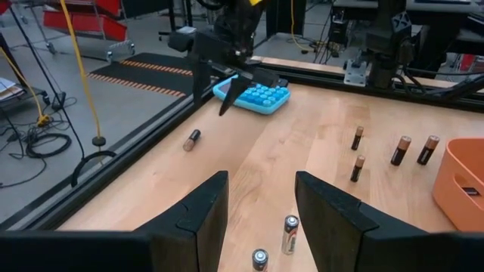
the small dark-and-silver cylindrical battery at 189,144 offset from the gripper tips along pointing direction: 0.293m
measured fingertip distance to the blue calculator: 0.419m
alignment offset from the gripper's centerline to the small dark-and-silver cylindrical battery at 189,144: Left 0.104m, down 0.097m
